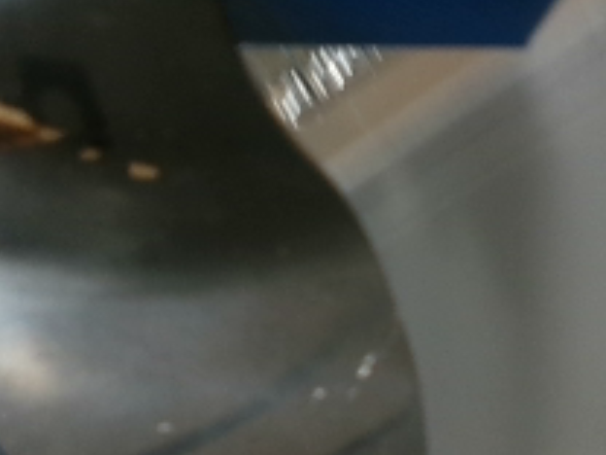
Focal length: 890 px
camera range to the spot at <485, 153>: 6 inches
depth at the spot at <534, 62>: 5 inches
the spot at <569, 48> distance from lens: 5 inches
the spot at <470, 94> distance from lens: 5 inches
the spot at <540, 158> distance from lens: 6 inches
